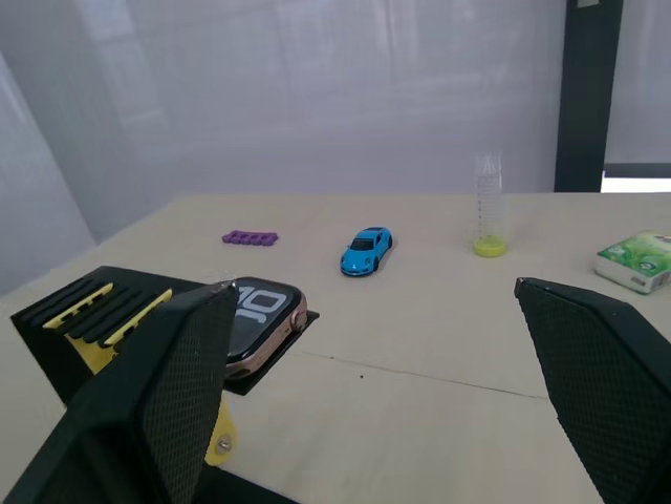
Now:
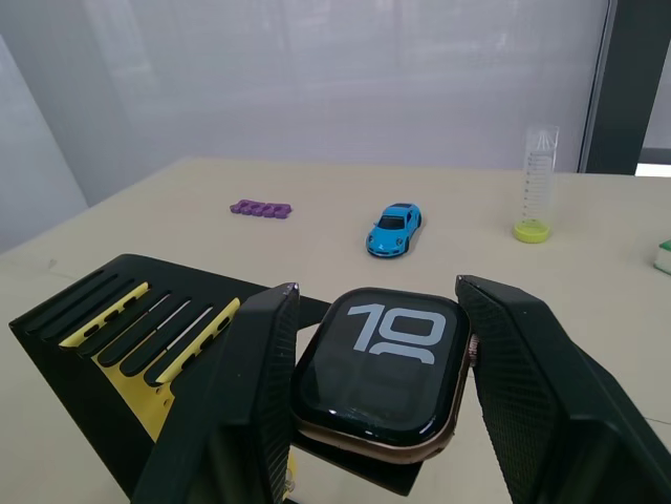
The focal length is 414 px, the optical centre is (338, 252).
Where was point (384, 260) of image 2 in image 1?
[354, 278]
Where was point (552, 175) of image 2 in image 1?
[501, 195]
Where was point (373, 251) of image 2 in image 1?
[345, 270]
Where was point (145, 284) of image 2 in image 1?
[110, 284]
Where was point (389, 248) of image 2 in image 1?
[360, 267]
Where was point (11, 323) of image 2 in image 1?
[11, 317]
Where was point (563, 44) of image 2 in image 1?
[525, 76]
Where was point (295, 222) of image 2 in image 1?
[279, 248]
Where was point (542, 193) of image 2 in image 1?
[494, 211]
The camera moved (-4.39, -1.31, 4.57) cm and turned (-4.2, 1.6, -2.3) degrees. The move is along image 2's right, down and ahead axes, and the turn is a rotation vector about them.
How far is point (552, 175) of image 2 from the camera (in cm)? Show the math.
In image 1: (501, 195)
Lens distortion: small
With the camera's turn undone = (501, 195) rotated by (4.2, -1.6, 2.3) degrees = (492, 171)
Disparity in x = 492 − 552 = -60 px
Pixels from centre = 492 − 338 = 154 px
Depth = (focal length × move right − pixels from centre × move ahead) ÷ disparity = (414 × (-4.39) − 154 × 4.57) ÷ (-60) = (-1817.46 − 703.78) ÷ (-60) = -2521.24 ÷ (-60) = 42.0 cm
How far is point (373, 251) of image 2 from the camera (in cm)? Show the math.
In image 1: (345, 270)
Lens distortion: small
With the camera's turn undone = (345, 270) rotated by (4.2, -1.6, 2.3) degrees = (333, 240)
Disparity in x = 333 − 373 = -40 px
Pixels from centre = 333 − 338 = -5 px
Depth = (focal length × move right − pixels from centre × move ahead) ÷ disparity = (414 × (-4.39) − (-5) × 4.57) ÷ (-40) = (-1817.46 − (-22.85)) ÷ (-40) = -1794.61 ÷ (-40) = 44.9 cm
